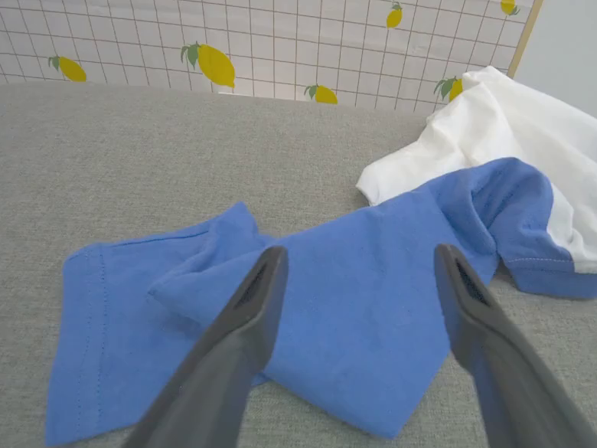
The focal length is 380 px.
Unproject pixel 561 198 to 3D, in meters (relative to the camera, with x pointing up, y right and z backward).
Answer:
(0.016, 0.163, -0.213)

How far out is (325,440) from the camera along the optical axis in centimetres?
15.5

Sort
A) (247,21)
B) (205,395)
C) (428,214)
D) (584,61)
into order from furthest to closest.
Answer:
(584,61)
(247,21)
(428,214)
(205,395)

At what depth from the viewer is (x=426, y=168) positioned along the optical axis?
0.26 m

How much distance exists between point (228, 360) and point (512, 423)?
52mm

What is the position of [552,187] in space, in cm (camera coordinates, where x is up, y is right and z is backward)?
(2.4, 16.2, -21.9)

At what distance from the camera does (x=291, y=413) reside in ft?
0.53

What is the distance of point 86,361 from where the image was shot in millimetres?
177

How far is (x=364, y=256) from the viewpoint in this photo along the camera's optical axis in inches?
7.97

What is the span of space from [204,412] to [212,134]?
29.7cm

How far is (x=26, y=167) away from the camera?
0.958ft

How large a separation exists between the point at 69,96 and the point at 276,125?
216 mm

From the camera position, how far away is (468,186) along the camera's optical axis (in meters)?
0.22

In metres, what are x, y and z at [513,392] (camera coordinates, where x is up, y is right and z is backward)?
(-0.029, 0.037, -0.060)

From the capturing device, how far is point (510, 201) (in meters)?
0.22

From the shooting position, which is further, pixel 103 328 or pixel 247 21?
pixel 247 21

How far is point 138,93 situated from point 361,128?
0.772 ft

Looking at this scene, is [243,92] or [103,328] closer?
[103,328]

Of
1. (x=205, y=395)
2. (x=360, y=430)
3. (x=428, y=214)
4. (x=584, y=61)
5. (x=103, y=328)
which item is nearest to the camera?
(x=205, y=395)

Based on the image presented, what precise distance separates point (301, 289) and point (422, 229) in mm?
81

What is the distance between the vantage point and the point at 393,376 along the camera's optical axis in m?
0.16

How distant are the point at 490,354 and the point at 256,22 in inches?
35.38
